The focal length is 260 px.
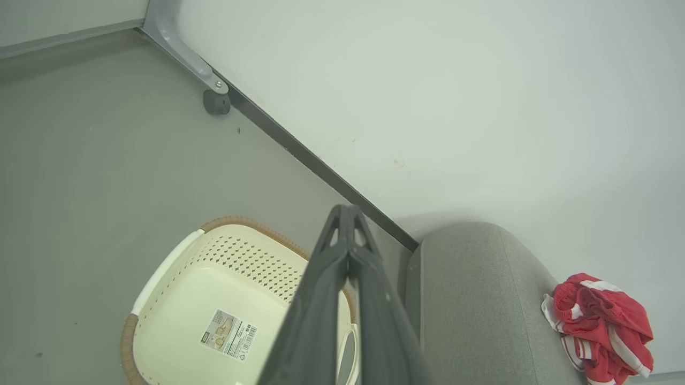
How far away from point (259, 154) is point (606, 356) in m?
0.850

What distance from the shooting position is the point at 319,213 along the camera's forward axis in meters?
0.721

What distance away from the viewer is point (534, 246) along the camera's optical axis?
0.790 m

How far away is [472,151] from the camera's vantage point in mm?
633

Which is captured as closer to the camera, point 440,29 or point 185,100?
point 440,29

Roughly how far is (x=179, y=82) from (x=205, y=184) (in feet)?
0.904

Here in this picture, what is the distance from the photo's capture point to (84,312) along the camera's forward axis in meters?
0.330

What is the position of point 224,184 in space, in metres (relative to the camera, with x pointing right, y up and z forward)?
(-0.264, 0.043, 0.564)

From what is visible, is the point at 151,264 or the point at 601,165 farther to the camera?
the point at 601,165

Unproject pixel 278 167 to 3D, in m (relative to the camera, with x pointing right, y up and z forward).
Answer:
(-0.177, 0.096, 0.692)

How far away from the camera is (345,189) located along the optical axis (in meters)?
0.790

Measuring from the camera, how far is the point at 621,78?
46.3cm

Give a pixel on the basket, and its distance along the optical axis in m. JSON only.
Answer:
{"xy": [252, 259], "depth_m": 0.460}

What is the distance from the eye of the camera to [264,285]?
506 millimetres

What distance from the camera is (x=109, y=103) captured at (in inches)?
18.32

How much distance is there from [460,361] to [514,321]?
13.3 centimetres

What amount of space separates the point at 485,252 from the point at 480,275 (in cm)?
6.6

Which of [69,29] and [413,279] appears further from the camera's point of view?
[413,279]
